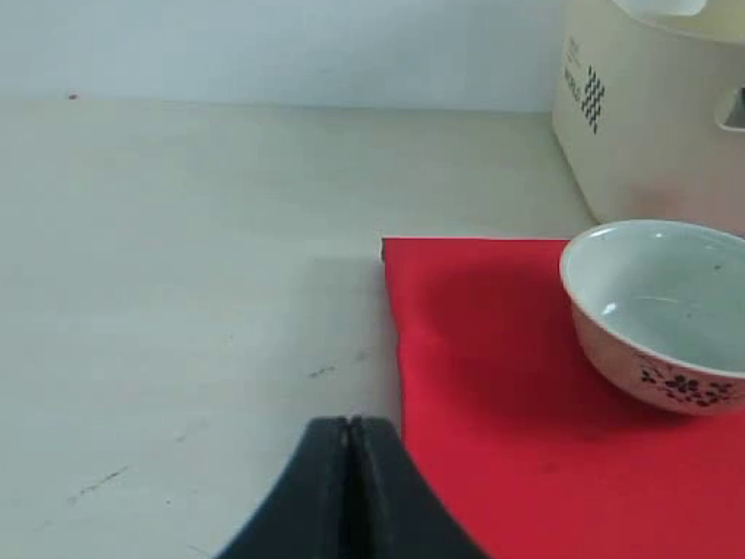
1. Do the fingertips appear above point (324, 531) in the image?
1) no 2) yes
2
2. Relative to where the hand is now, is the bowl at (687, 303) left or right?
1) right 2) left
1
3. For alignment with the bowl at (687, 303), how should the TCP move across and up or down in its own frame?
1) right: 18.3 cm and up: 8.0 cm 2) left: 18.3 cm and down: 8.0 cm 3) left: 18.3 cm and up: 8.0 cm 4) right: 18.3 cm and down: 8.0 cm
4
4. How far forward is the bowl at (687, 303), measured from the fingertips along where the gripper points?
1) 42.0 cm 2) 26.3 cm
2
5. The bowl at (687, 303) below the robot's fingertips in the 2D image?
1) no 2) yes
1
